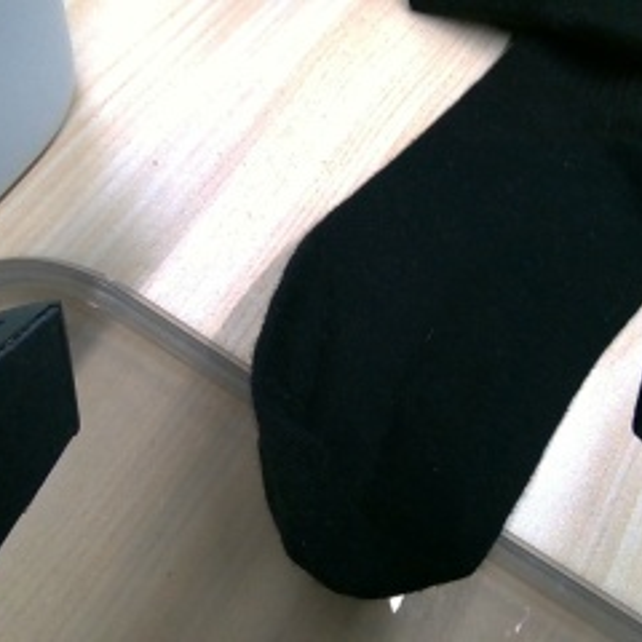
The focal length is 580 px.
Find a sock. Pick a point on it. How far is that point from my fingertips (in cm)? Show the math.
Where the fingertips would meet: pixel (364, 359), depth ≈ 11.4 cm
Sock: pixel (466, 282), depth ≈ 16.2 cm
Ahead = object depth - fingertip depth = 16.2 - 11.4 = 4.8 cm
Right of the fingertips ≈ 3.3 cm
Down from the fingertips ≈ -1.8 cm
Distance = sqrt(ahead^2 + right^2 + down^2) = sqrt(4.8^2 + 3.3^2 + (-1.8)^2) = 6.1 cm
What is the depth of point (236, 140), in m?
0.166
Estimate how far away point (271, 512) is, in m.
0.135
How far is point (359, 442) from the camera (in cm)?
14.2
